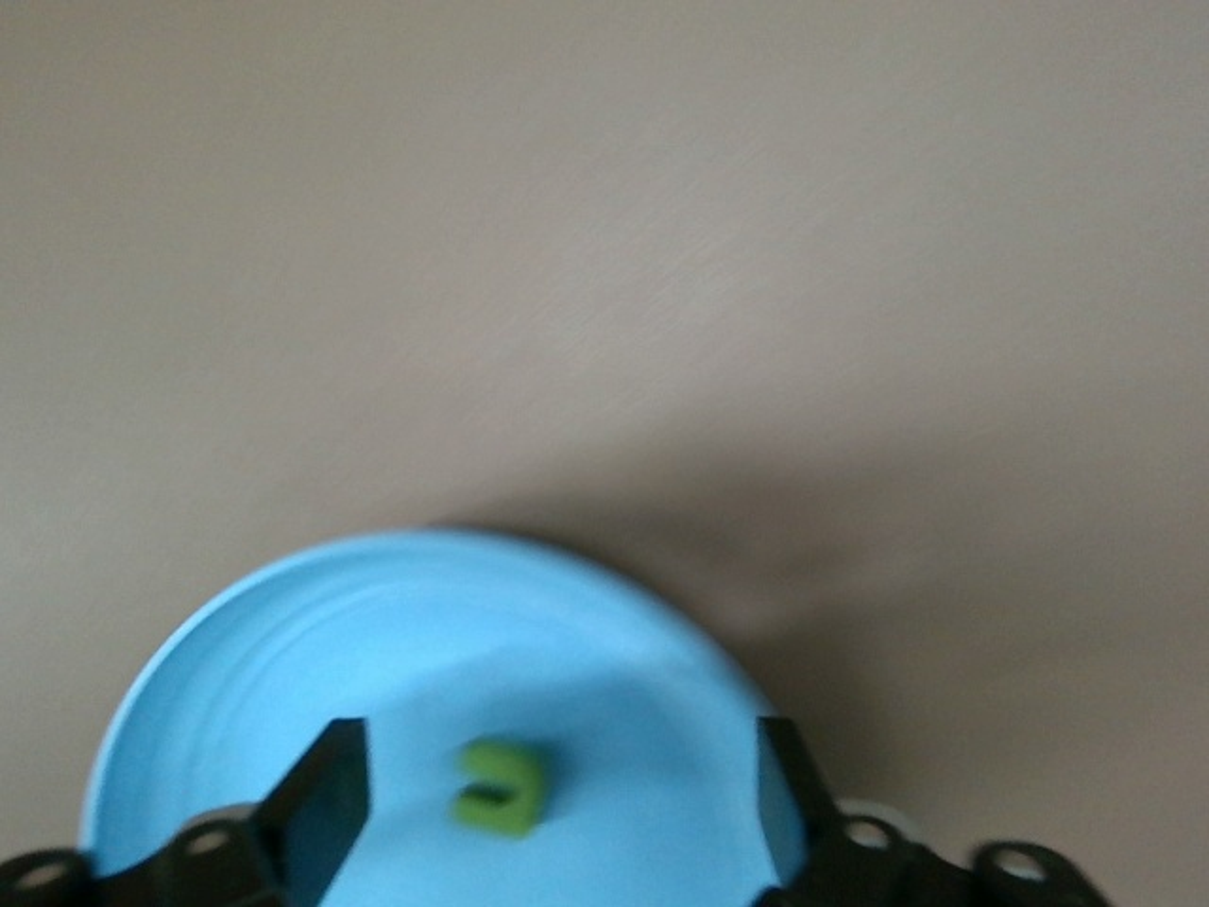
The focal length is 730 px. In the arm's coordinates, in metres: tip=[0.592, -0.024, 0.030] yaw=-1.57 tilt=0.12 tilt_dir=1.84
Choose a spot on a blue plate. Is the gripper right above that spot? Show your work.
Blue plate: at (450, 637)
Going straight down, the gripper lands at: (585, 681)
Offset right in the image ≈ -0.037 m
Offset up in the image ≈ 0.011 m
Image right, in the arm's axes = (cos(yaw), sin(yaw)) = (cos(-1.57), sin(-1.57)) = (0.001, -1.000)
Image up, in the arm's axes = (-sin(yaw), cos(yaw)) = (1.000, 0.001)
Move = offset right * image right + offset up * image up = -0.037 * (0.001, -1.000) + 0.011 * (1.000, 0.001) = (0.011, 0.037) m
Goal = tip + move = (0.592, -0.024) + (0.011, 0.037) = (0.603, 0.013) m
Length of the move = sqrt(0.011^2 + 0.037^2) = 0.039 m
Lined up (within 0.02 m)? 0.039 >= 0.02, so no
